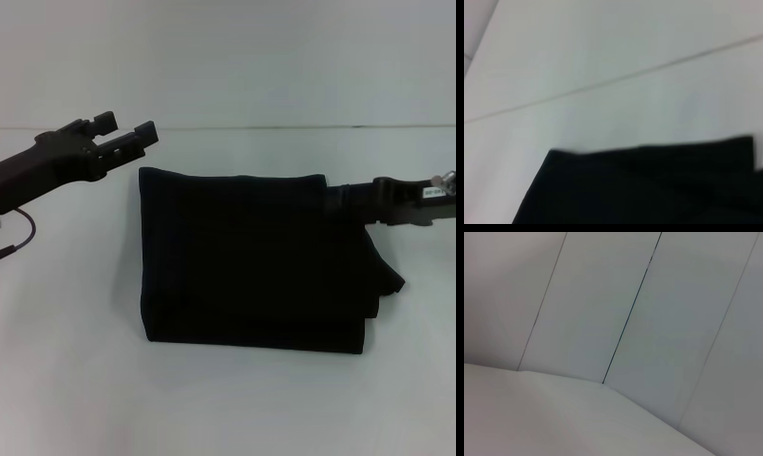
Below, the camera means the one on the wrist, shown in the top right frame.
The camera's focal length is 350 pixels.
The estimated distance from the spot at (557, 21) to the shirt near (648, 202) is 0.415 meters.
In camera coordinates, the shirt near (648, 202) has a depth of 0.307 meters.
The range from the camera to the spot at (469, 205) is 0.511 meters.
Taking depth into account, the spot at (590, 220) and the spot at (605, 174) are 0.049 meters apart.
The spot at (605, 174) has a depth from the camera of 0.359 meters.
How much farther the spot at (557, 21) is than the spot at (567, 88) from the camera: 0.126 meters.
